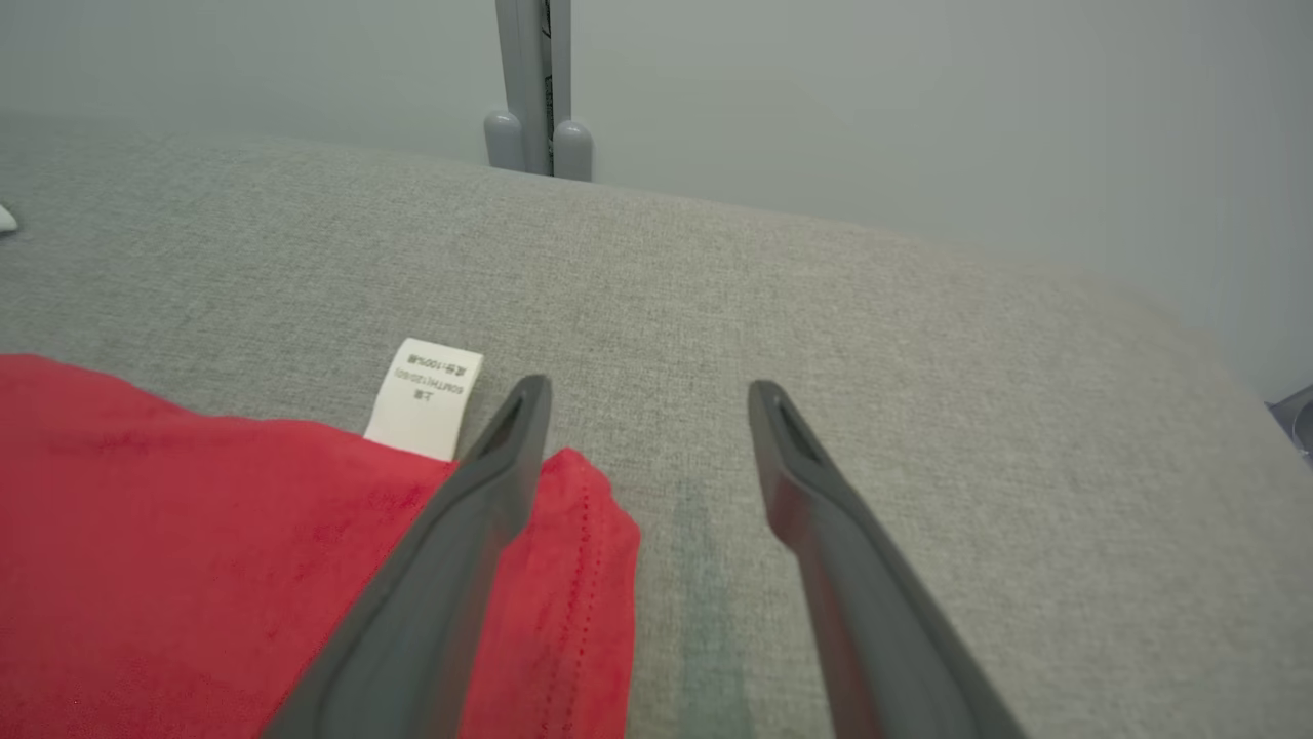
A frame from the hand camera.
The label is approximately 1.0 inches in width.
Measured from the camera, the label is 5.4 inches away.
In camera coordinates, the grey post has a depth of 18.8 inches.
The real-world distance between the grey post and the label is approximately 17.2 inches.
